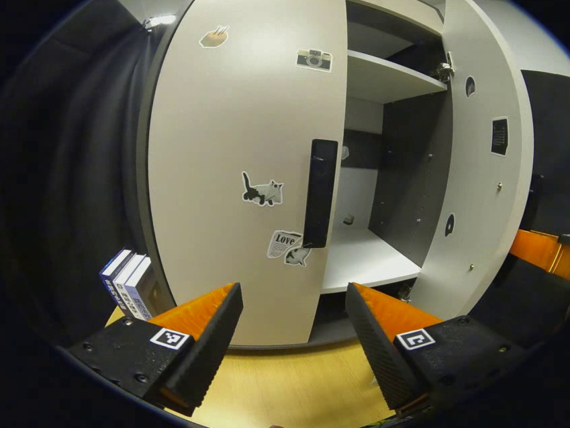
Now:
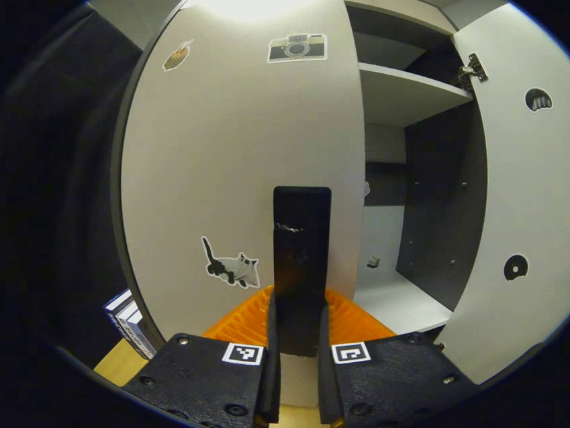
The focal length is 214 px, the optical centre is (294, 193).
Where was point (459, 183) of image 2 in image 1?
[426, 154]
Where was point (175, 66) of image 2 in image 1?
[214, 46]
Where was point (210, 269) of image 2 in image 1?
[240, 200]
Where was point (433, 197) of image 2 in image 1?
[403, 164]
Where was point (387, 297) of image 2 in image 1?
[363, 251]
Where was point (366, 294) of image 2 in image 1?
[344, 247]
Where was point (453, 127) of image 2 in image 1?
[426, 109]
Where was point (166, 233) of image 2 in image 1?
[204, 173]
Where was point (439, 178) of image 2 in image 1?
[410, 149]
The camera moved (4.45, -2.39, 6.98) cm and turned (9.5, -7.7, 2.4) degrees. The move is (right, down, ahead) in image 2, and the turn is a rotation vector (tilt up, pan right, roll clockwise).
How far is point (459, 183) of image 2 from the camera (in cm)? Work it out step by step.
Match in image 1: (426, 154)
Lens distortion: too large to triangulate
Estimated depth ≈ 27.8 cm
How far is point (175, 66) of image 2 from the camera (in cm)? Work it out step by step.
Match in image 1: (214, 46)
Lens distortion: too large to triangulate
Estimated depth ≈ 16.0 cm
